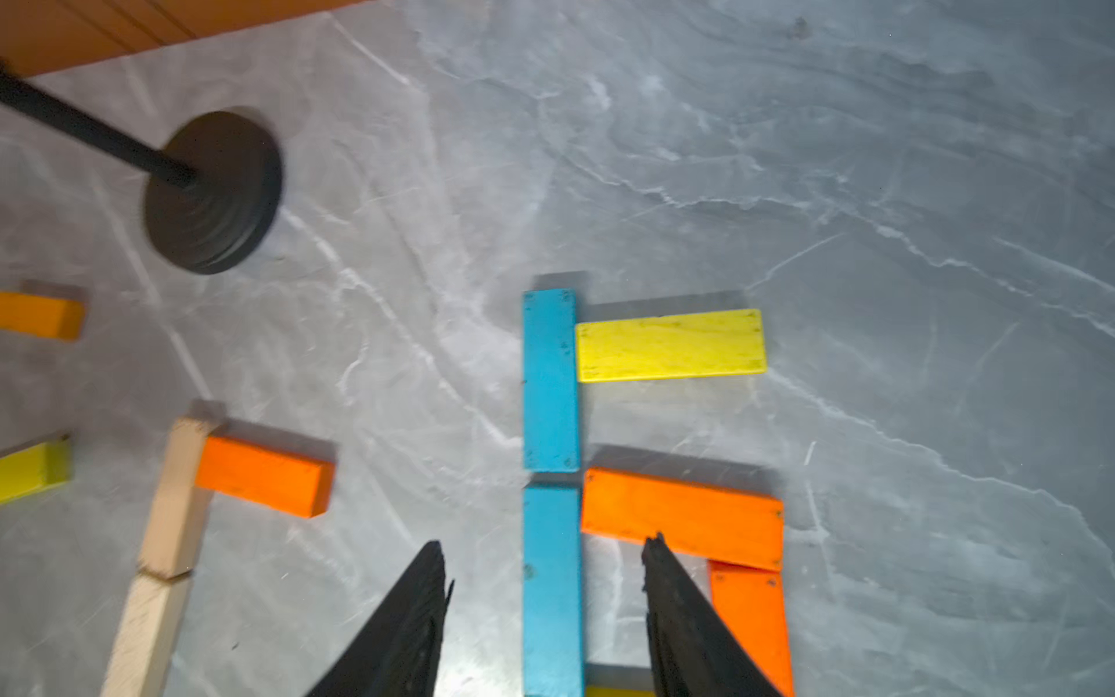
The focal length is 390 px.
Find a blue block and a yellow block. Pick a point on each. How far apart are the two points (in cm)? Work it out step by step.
Blue block: pixel (551, 504), depth ≈ 19.8 cm
Yellow block: pixel (706, 344), depth ≈ 19.3 cm
Gap in the image plane ≈ 10.7 cm
Depth gap = 19.8 - 19.3 = 0.5 cm
Total distance = sqrt(gap in the image plane^2 + depth gap^2) = sqrt(10.7^2 + 0.5^2) = 10.7 cm
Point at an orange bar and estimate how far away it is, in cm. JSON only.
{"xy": [749, 603], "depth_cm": 17.4}
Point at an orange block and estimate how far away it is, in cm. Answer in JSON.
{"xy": [722, 524], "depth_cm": 18.1}
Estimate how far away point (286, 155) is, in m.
0.292
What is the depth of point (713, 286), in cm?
21.0
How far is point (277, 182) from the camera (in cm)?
28.4
